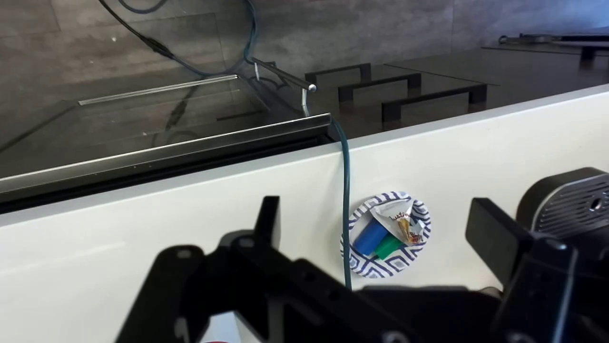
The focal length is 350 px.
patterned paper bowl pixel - 373,271
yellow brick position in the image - no yellow brick in this image
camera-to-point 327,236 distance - 54 centimetres
